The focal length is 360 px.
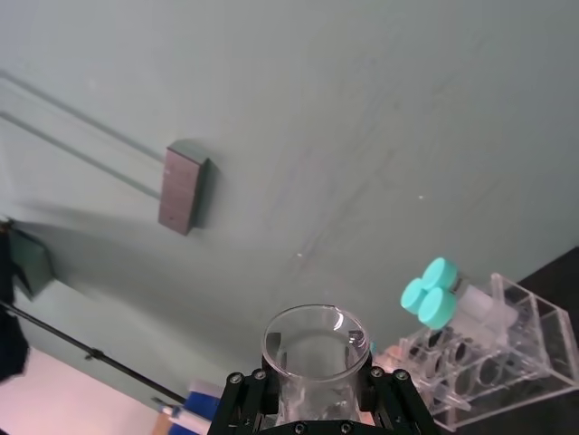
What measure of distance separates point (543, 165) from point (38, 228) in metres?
1.540

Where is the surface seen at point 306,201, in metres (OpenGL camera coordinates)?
(0.038, 0.037, -0.800)

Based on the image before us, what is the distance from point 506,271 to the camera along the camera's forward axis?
73.6 cm

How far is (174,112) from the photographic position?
0.765 metres

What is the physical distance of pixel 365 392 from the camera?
5.15 inches

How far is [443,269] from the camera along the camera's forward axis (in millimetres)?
310

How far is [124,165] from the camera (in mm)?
925

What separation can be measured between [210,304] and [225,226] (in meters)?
0.413

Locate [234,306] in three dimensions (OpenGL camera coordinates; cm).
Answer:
(-18.2, -29.6, -119.1)

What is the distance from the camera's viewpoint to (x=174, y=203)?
36.35 inches

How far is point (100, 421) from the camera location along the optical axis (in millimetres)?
2256

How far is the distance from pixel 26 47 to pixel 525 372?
105.3 centimetres

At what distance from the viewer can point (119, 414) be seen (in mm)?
2309

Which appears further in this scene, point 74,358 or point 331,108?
point 74,358

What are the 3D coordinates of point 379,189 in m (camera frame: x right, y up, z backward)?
(0.182, 0.057, -0.717)

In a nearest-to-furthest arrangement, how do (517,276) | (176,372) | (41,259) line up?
1. (517,276)
2. (41,259)
3. (176,372)

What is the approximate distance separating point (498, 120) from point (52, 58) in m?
0.903

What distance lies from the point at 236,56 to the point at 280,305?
728 mm

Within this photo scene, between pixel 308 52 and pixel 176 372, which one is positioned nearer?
pixel 308 52

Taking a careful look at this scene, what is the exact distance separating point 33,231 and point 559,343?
1579 mm

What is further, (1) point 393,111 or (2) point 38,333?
(2) point 38,333

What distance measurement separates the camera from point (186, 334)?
1.460 meters

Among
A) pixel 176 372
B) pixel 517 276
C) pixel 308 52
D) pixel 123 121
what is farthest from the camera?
pixel 176 372
